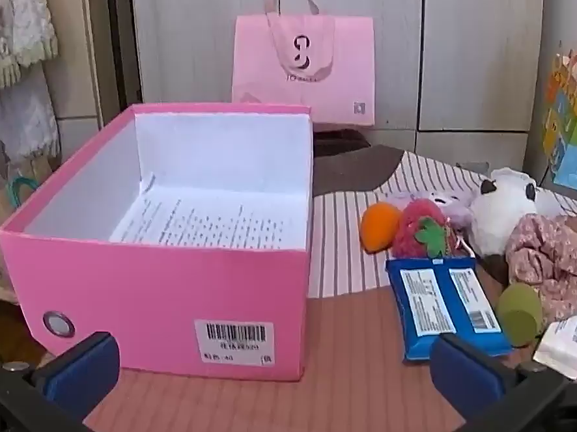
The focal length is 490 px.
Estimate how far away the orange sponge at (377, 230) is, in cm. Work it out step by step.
Physical size ≈ 4.9 cm
Endpoints: (372, 252), (384, 203)
Apparent size = √((384 − 372)² + (252 − 203)²) = 50 px
Distance = focal length × physical size ÷ apparent size = 490 × 4.9 ÷ 50 = 48.0 cm
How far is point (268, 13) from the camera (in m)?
1.032
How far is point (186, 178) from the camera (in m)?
0.561
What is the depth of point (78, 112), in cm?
130.3
